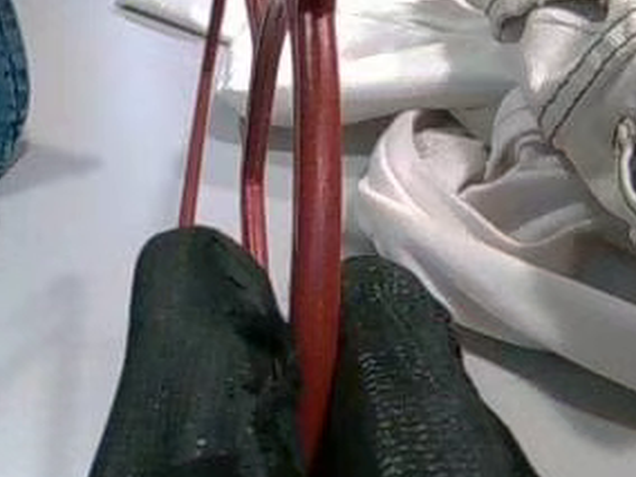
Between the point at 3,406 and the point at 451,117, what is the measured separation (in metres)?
0.183

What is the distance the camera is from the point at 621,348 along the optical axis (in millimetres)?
211

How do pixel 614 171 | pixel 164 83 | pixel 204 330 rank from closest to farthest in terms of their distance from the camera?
pixel 204 330, pixel 614 171, pixel 164 83

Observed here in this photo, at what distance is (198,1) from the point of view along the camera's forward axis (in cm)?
49.2

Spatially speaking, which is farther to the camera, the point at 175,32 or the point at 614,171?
the point at 175,32

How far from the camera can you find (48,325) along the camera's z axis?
270 mm

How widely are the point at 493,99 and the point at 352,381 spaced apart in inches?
9.81

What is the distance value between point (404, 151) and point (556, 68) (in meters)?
0.066

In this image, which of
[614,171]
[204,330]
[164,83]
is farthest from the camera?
[164,83]

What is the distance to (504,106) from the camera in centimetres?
27.1

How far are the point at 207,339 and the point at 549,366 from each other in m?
0.182

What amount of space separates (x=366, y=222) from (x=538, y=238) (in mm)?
51

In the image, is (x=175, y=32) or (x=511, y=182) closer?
(x=511, y=182)

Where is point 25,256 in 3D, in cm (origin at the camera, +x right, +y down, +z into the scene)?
(-10.2, 0.6, 30.6)

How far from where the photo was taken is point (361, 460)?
0.214 ft

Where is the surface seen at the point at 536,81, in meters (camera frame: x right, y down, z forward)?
(0.054, -0.039, 0.233)

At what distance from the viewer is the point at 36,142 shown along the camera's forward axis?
0.382 metres

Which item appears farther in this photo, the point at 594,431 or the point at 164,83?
the point at 164,83

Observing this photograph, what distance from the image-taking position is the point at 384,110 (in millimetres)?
332

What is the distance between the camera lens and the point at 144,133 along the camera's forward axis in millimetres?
381

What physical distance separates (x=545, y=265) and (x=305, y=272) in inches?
6.70

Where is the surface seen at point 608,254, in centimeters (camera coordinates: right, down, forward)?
(7.2, 0.4, 23.6)

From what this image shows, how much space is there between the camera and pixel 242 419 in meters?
0.062
